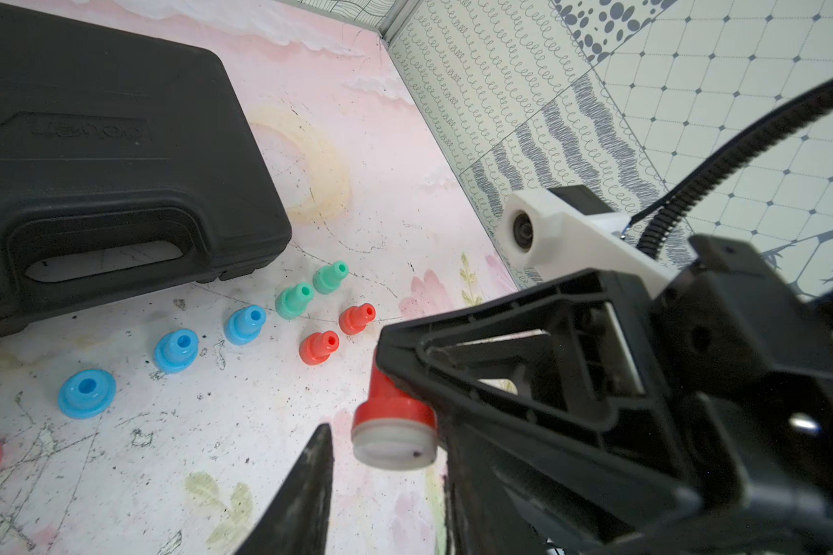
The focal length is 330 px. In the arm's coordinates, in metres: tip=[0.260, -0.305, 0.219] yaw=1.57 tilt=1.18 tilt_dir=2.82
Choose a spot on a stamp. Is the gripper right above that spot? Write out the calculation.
Stamp: at (395, 428)
Where the gripper would land: (391, 441)
Offset right in the picture ≈ -0.002 m
Offset up in the picture ≈ 0.003 m
Picture right, in the arm's axes = (cos(yaw), sin(yaw)) = (cos(1.57), sin(1.57)) = (0.001, 1.000)
Picture up, in the arm's axes = (-sin(yaw), cos(yaw)) = (-1.000, 0.001)
Move = offset right * picture right + offset up * picture up = -0.002 * (0.001, 1.000) + 0.003 * (-1.000, 0.001) = (-0.003, -0.002) m
Target = tip + move = (0.260, -0.305) + (-0.003, -0.002) = (0.257, -0.307) m
Distance to move = sqrt((-0.003)^2 + (-0.002)^2) = 0.004 m
Lined up (within 0.02 m)? 0.004 < 0.02, so yes
